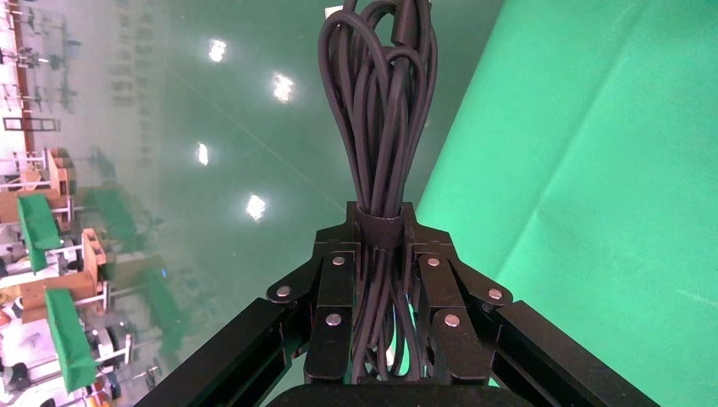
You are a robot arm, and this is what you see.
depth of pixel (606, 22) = 294 millimetres
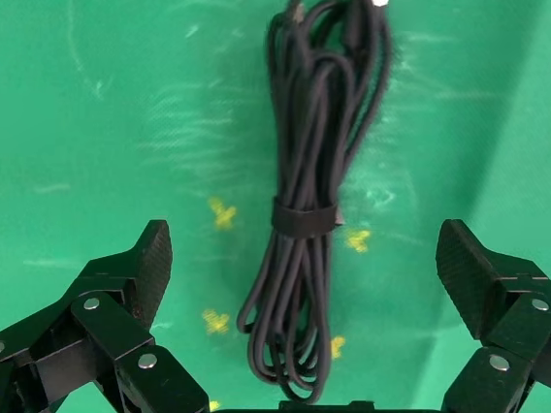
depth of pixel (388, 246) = 196 millimetres
